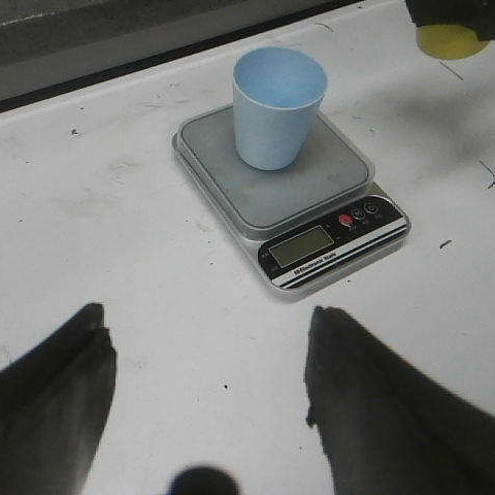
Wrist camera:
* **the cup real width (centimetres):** 7
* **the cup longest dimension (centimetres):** 10
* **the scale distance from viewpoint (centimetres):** 44
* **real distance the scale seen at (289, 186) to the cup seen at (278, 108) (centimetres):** 9
